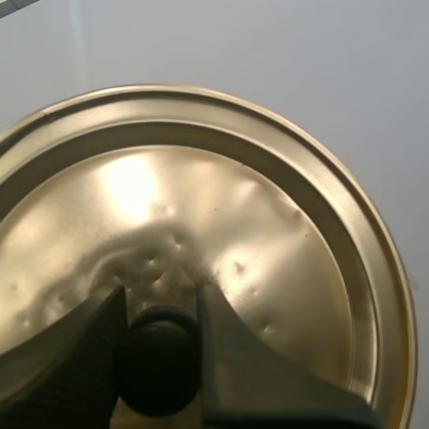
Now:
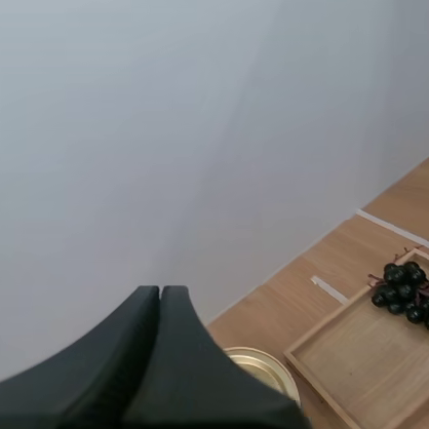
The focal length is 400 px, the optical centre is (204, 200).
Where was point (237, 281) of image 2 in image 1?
out of view
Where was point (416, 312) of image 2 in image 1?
out of view
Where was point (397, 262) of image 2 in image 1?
out of view
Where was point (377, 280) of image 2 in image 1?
out of view
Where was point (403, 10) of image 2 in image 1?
out of view
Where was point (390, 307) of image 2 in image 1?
out of view
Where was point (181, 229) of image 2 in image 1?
out of view
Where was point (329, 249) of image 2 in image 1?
out of view
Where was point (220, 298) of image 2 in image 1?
out of view
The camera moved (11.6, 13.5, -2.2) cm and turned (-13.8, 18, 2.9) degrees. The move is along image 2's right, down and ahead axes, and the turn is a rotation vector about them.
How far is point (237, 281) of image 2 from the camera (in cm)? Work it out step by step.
Match in image 1: out of view, so can't triangulate
Depth by eye ≈ 67.0 cm
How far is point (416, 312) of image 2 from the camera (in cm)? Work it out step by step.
Match in image 1: out of view, so can't triangulate
Depth by eye ≈ 50.4 cm
